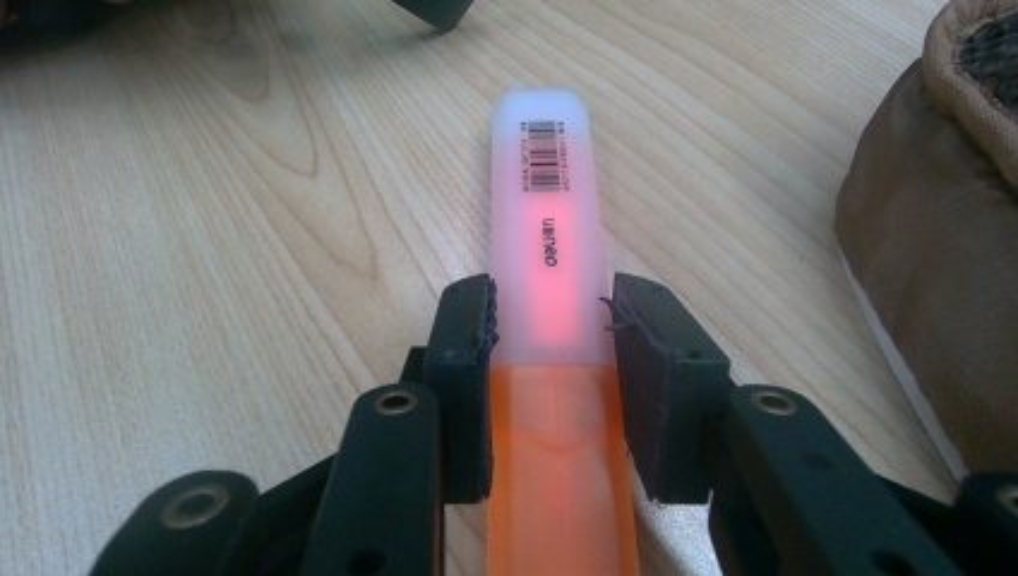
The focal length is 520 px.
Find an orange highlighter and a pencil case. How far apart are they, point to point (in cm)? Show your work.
Orange highlighter: at (546, 241), depth ≈ 9.7 cm
Pencil case: at (937, 241), depth ≈ 9.7 cm
Offset in the image plane ≈ 7.4 cm
Depth offset = 9.7 - 9.7 = 0.0 cm
Distance = √(offset in the image plane² + depth offset²) = √(7.4² + 0.0²) = 7.4 cm
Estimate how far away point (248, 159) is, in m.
0.148
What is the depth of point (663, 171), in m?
0.140
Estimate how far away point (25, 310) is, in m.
0.124
